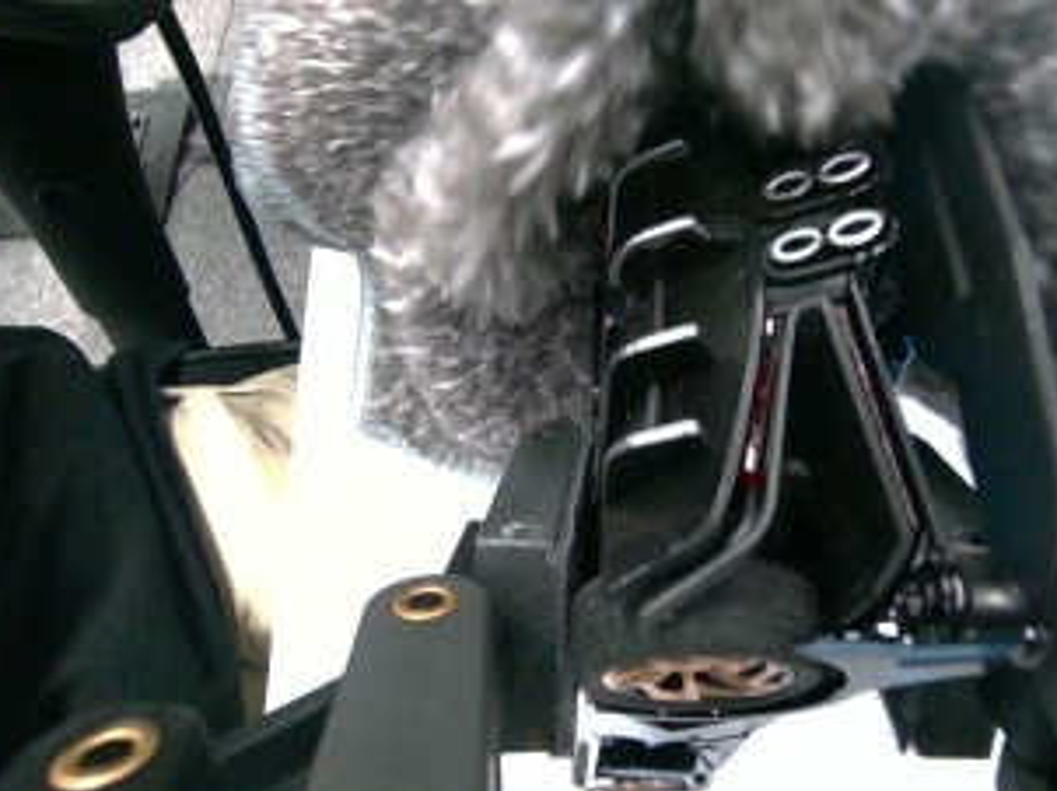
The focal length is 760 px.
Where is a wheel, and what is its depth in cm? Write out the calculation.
Pixel: (715, 663)
Edges: (575, 658), (815, 631)
Size in the image = √((815 − 575)² + (658 − 631)²) = 242 px
Physical size ≈ 2.2 cm
Depth = focal length × physical size ÷ size in the image = 760 × 2.2 ÷ 242 = 6.9 cm
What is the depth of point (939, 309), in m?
0.07
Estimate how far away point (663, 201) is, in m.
0.07
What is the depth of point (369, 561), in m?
0.20
